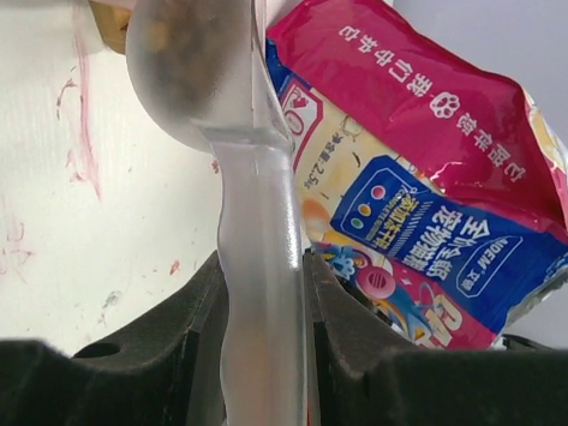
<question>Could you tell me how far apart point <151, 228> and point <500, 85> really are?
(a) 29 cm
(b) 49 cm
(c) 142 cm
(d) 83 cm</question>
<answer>a</answer>
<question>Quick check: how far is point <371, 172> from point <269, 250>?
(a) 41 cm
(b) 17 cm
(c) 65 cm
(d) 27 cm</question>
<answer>d</answer>
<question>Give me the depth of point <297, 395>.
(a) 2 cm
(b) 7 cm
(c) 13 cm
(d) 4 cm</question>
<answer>c</answer>
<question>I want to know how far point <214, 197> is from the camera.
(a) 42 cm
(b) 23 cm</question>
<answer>a</answer>
